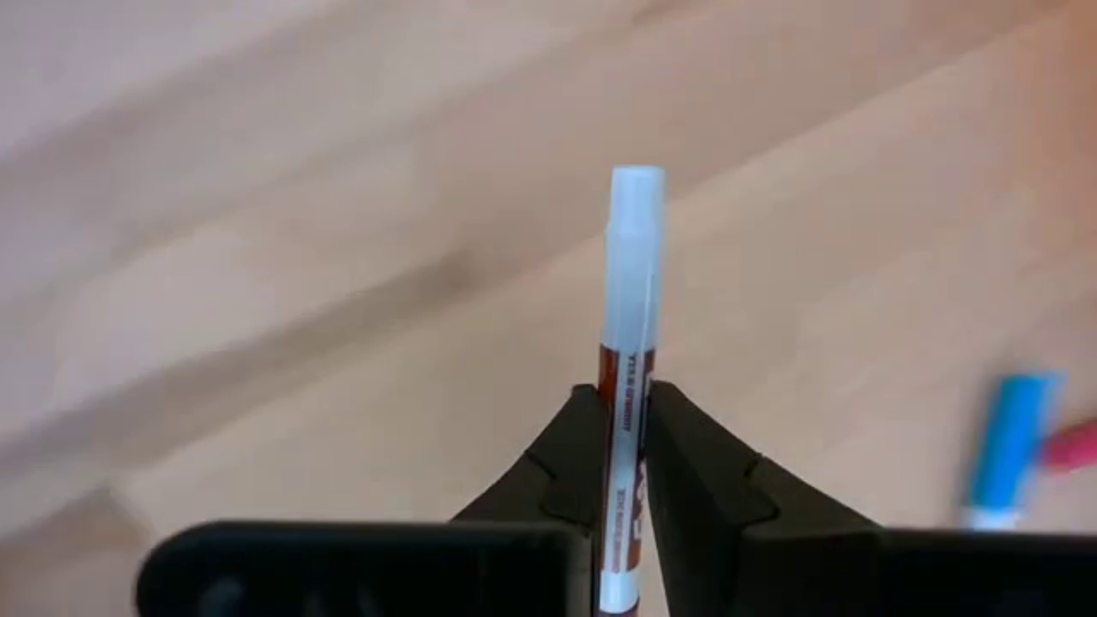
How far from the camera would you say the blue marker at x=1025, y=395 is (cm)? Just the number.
18.0
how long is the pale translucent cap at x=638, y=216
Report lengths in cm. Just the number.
3.1
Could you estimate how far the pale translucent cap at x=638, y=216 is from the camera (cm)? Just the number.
9.3
